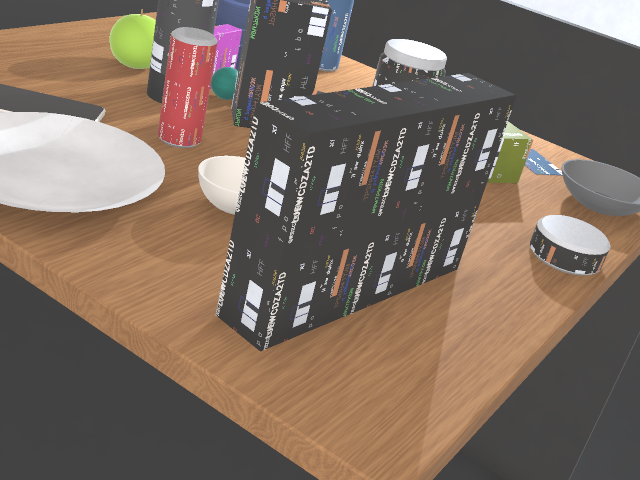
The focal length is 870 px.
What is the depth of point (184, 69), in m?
0.986
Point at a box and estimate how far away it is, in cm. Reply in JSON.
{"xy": [356, 199], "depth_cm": 71.2}
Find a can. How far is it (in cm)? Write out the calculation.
Pixel: (187, 87)
Edge pixels: (176, 146), (195, 28)
Size in pixels = √((195 - 176)² + (146 - 28)²) = 120 px
Physical size ≈ 13.8 cm
Distance from the camera = focal length × physical size / size in pixels = 870 × 13.8 / 120 = 100.0 cm
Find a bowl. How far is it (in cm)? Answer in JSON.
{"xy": [604, 185], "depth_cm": 120.3}
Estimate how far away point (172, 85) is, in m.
0.999
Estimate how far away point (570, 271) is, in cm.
96.3
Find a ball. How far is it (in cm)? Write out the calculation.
Pixel: (224, 82)
Edge pixels: (220, 97), (226, 67)
Size in pixels = √((226 - 220)² + (97 - 67)²) = 31 px
Physical size ≈ 4.2 cm
Distance from the camera = focal length × physical size / size in pixels = 870 × 4.2 / 31 = 117.9 cm
